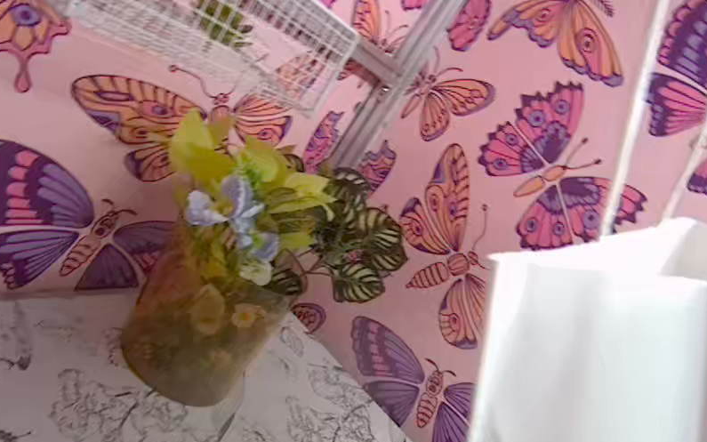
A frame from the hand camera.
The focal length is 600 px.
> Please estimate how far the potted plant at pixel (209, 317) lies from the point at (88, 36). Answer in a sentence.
The vector from the potted plant at pixel (209, 317) to the point at (88, 36) has a length of 10.8 inches.
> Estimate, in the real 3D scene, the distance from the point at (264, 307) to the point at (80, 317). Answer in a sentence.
Measured point to point, the point at (264, 307) and the point at (80, 317) are 8.4 inches apart.
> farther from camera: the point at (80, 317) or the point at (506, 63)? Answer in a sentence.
As for the point at (80, 317) and the point at (506, 63), the farther away is the point at (506, 63).
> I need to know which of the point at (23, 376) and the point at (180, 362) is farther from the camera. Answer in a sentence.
Out of the point at (23, 376) and the point at (180, 362), the one further from the camera is the point at (180, 362).
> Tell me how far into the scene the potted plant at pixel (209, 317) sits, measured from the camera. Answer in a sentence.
Along the camera's viewing axis, the potted plant at pixel (209, 317) is 24.3 inches out.
